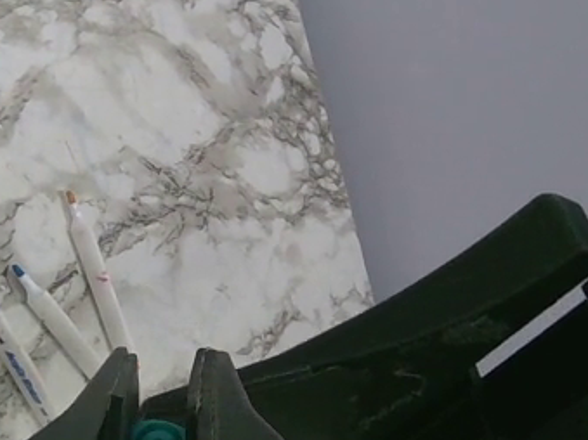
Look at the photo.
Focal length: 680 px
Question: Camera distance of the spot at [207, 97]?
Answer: Estimated at 52.8 cm.

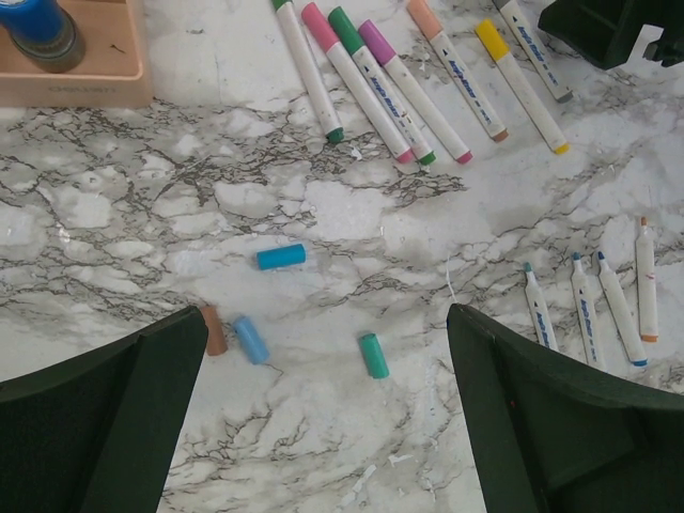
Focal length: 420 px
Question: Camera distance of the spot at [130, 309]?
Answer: Estimated at 25.2 cm.

